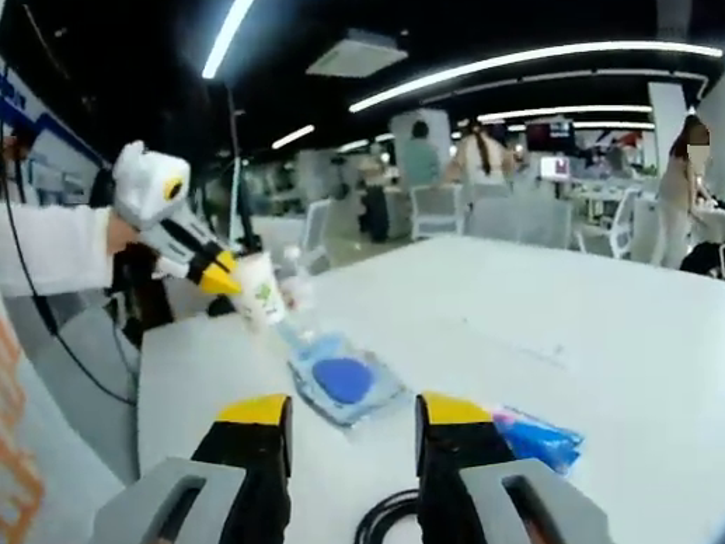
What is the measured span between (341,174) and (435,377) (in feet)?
15.83

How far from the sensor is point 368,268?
3.035ft

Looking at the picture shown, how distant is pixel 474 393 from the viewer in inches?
14.00

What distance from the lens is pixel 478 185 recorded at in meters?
2.45

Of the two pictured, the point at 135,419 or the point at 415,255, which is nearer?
the point at 135,419

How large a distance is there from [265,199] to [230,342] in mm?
4631

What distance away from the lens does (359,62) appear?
9.647 feet

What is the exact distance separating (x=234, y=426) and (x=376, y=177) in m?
4.69

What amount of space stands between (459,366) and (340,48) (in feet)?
11.06

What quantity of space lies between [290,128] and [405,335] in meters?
5.09

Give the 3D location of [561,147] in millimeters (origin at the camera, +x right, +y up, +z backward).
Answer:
(2223, 1337, -2527)

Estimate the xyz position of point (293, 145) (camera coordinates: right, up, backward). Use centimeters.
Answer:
(-118.9, 222.7, -477.0)

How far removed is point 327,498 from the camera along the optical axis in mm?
233

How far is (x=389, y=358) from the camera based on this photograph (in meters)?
0.47

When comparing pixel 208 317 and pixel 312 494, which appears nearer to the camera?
pixel 312 494

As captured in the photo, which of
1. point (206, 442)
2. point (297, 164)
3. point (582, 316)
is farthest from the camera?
point (297, 164)

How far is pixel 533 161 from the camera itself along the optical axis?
9.631 feet

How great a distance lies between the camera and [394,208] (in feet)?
13.87

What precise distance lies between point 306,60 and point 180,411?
12.767ft

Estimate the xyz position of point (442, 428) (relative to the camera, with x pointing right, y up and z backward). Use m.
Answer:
(0.025, -0.049, -0.081)

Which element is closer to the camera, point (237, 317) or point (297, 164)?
point (237, 317)

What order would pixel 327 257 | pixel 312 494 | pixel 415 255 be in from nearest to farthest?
pixel 312 494 → pixel 415 255 → pixel 327 257

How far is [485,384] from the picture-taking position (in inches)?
14.46
